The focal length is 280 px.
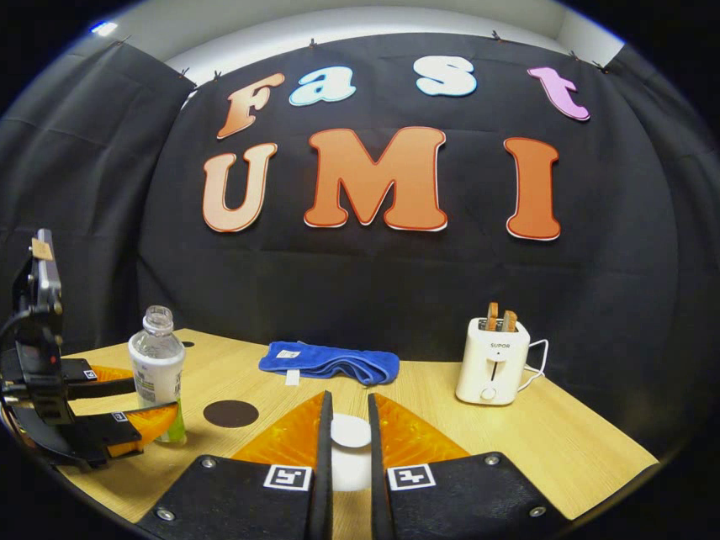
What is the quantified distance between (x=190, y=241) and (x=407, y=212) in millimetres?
707

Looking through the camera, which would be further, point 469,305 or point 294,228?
point 294,228

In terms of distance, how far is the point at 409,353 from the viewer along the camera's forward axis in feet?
2.138

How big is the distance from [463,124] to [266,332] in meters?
0.842

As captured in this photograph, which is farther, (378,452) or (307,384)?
(307,384)

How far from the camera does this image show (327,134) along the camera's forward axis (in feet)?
2.136

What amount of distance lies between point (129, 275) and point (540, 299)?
1.418 m

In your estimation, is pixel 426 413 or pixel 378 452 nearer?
pixel 378 452

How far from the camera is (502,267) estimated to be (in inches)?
21.63

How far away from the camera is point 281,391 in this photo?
46.9 cm

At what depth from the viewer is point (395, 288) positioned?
62.7 cm

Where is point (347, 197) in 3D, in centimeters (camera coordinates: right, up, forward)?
(-2.9, 20.5, 64.1)

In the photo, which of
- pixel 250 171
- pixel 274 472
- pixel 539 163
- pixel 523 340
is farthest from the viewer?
pixel 250 171

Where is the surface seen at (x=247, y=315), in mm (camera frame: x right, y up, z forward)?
(-327, -149, 721)

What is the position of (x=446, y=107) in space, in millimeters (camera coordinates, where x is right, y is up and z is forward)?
(239, 498, 565)

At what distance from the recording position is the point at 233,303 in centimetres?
72.8

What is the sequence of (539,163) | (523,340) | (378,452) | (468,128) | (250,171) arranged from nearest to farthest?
(378,452) < (523,340) < (539,163) < (468,128) < (250,171)

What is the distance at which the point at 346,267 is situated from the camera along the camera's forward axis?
65.0 centimetres

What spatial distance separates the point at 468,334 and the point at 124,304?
121.0 centimetres

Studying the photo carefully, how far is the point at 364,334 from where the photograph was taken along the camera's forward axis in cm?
66.4

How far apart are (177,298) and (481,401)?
96.9cm

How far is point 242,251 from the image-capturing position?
0.714 metres

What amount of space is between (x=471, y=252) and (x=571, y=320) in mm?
335
